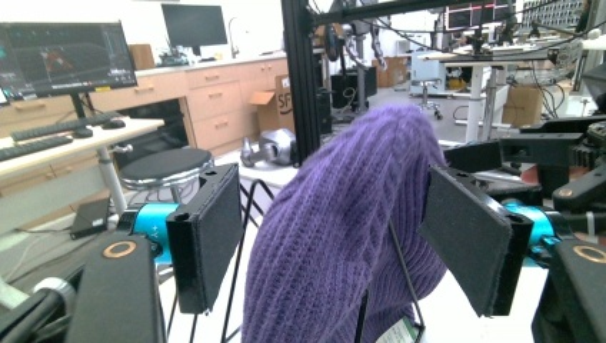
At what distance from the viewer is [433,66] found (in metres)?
3.863

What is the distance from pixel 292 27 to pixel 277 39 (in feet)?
8.876

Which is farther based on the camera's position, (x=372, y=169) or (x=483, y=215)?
(x=372, y=169)

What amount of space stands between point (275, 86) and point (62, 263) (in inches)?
83.91

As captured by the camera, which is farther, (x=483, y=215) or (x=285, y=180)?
(x=285, y=180)

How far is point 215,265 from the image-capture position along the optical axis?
0.082 metres

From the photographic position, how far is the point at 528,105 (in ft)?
9.013

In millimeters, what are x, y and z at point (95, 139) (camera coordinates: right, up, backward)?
(-833, 127, -1231)

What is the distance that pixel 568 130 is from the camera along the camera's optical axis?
21.7 cm

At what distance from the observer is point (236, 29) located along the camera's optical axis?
10.851ft

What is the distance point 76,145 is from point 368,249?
1.377 m

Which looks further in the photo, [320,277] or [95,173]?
[95,173]

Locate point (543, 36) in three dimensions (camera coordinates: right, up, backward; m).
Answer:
(1.538, 0.862, -1.968)

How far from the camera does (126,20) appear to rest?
2627 mm

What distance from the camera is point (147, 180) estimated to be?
3.191 feet

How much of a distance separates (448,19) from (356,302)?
278.3cm

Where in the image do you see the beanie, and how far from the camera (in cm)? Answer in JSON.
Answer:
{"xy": [343, 215], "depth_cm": 12.8}

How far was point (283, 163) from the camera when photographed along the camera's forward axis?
95.02 inches
